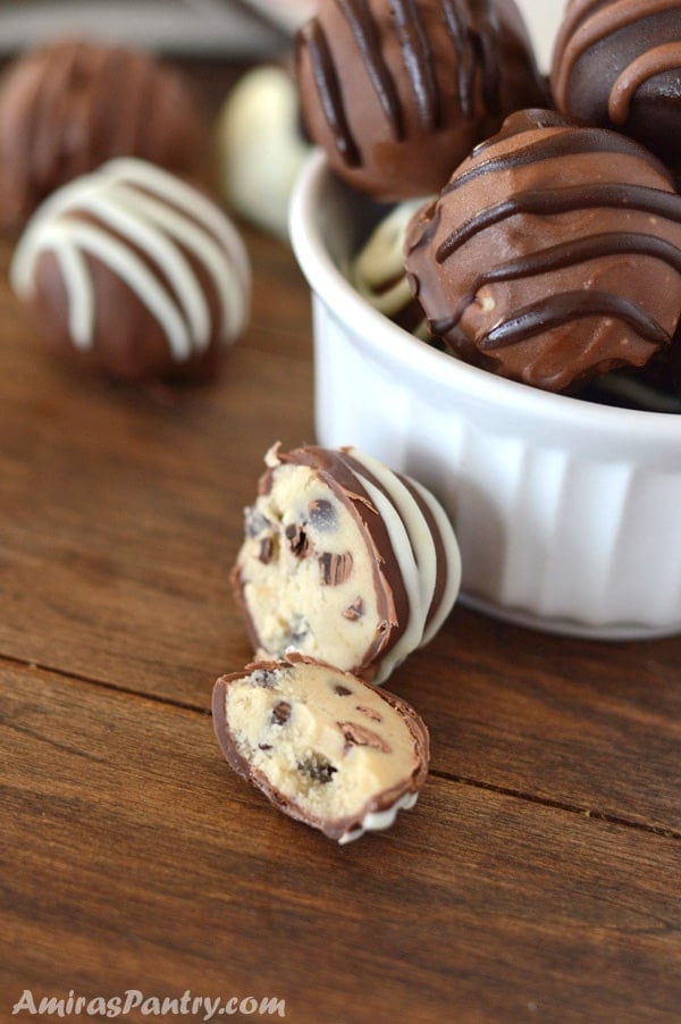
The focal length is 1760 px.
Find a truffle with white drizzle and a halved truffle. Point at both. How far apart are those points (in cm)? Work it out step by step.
Truffle with white drizzle: pixel (344, 561), depth ≈ 22.4 cm
Halved truffle: pixel (321, 744), depth ≈ 21.3 cm
Offset in the image plane ≈ 2.2 cm
Depth offset = 22.4 - 21.3 = 1.1 cm
Total distance = √(offset in the image plane² + depth offset²) = √(2.2² + 1.1²) = 2.5 cm
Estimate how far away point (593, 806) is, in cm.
22.4
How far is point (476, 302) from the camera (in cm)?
21.9
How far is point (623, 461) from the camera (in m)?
0.224
